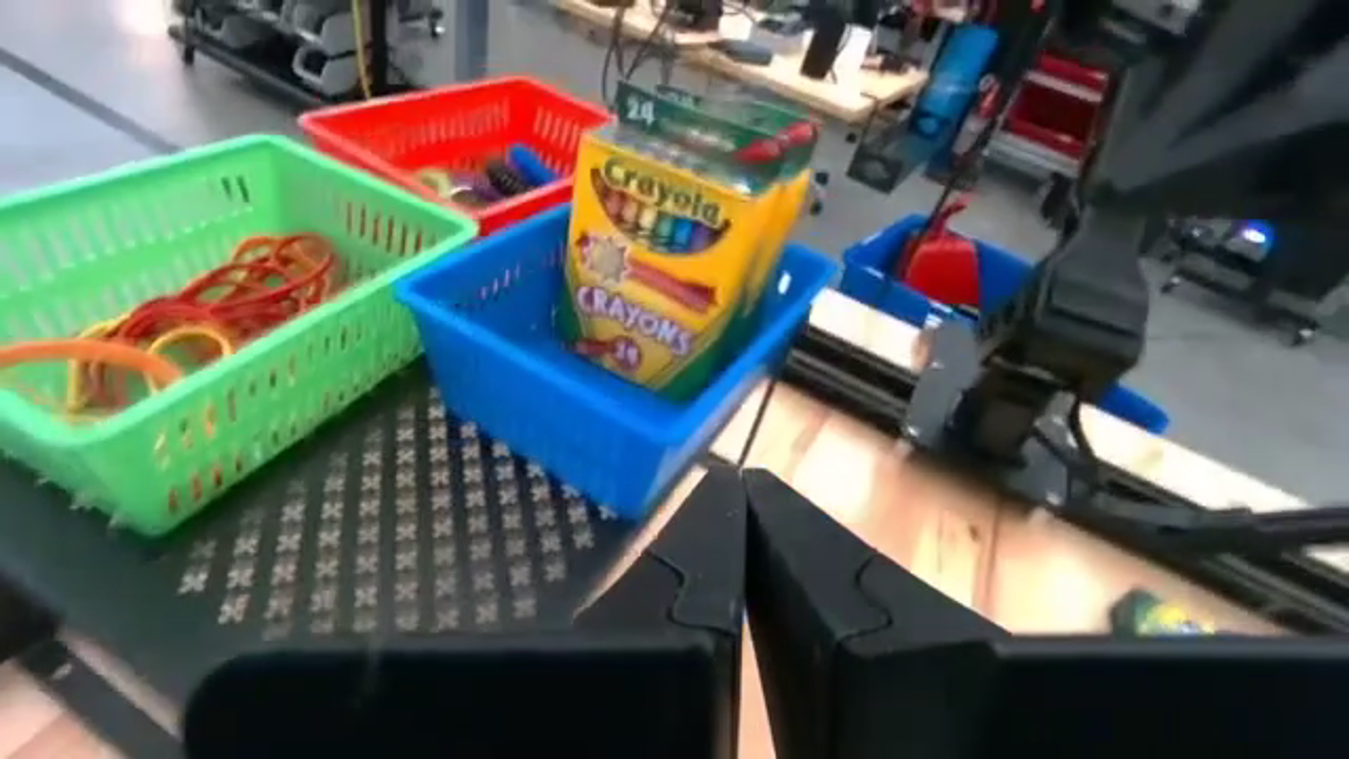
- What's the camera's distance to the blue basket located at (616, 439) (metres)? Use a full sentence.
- The range from the camera to the blue basket located at (616, 439) is 0.210 m.
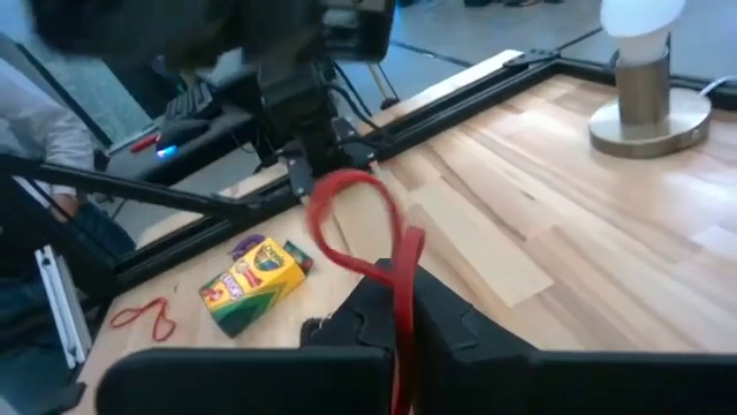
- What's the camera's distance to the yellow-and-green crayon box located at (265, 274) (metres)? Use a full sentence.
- The range from the camera to the yellow-and-green crayon box located at (265, 274) is 0.384 m.
